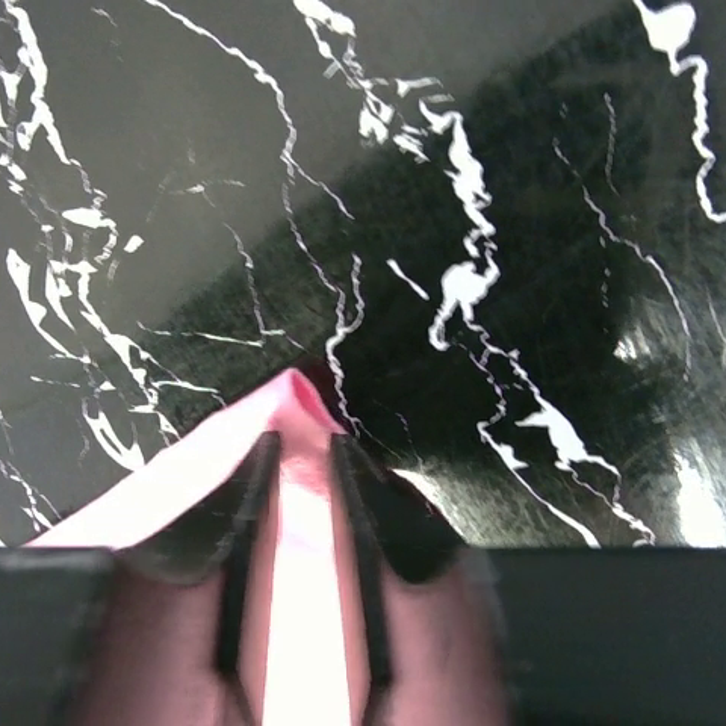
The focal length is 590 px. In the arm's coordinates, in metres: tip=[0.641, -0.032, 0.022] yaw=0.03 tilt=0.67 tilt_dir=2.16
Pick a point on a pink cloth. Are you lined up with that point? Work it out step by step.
Pink cloth: pixel (301, 646)
Where the gripper would land if lowered vertically: (306, 443)
Error right in the image ≈ -0.006 m
Error up in the image ≈ -0.073 m
Image right, in the arm's axes = (cos(yaw), sin(yaw)) = (cos(0.03), sin(0.03)) = (1.000, 0.030)
Image up, in the arm's axes = (-sin(yaw), cos(yaw)) = (-0.030, 1.000)
Move = error right × image right + error up × image up = -0.006 × (1.000, 0.030) + (-0.073) × (-0.030, 1.000) = (-0.004, -0.073) m
Target = tip + move = (0.641, -0.032) + (-0.004, -0.073) = (0.637, -0.105) m
Length of the move = √((-0.004)² + (-0.073)²) = 0.073 m
Lined up (within 0.02 m)? 0.073 ≥ 0.02, so no
